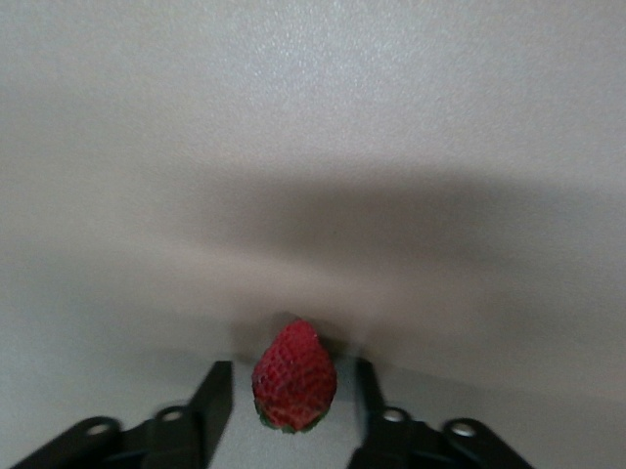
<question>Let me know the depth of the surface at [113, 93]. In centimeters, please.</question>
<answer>13.3cm</answer>
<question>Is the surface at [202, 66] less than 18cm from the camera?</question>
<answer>yes</answer>
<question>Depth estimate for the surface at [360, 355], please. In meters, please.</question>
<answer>0.148m</answer>
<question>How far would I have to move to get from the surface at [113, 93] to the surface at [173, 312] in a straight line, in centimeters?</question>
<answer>8.6cm</answer>
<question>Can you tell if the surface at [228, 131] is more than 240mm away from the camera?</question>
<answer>no</answer>
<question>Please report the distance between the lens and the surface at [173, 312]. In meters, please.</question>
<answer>0.155m</answer>
